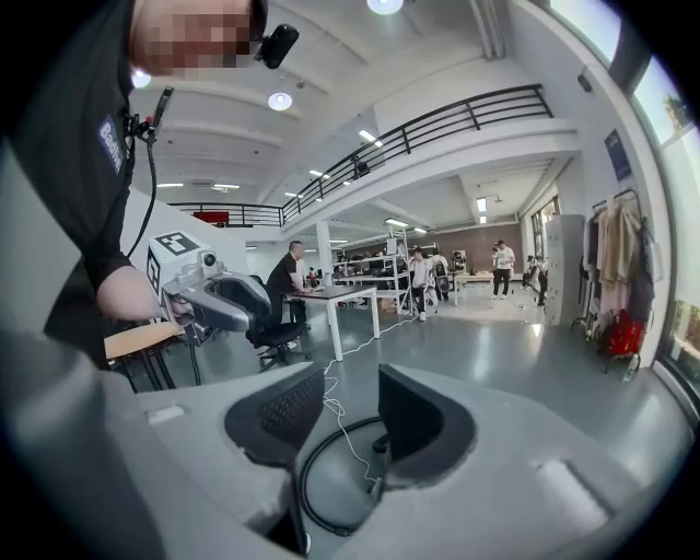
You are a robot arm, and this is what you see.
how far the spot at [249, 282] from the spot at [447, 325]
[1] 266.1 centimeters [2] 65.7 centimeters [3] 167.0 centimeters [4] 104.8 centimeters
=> 1
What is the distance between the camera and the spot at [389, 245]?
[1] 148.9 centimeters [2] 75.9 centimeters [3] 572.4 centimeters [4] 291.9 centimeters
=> 4
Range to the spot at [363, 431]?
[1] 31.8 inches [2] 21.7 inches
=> 1
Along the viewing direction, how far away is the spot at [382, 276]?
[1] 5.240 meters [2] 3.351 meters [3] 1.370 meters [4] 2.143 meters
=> 2
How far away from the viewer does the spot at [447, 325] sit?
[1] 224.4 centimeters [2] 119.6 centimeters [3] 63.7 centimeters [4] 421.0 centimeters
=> 1
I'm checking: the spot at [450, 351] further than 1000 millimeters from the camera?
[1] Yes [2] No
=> 1
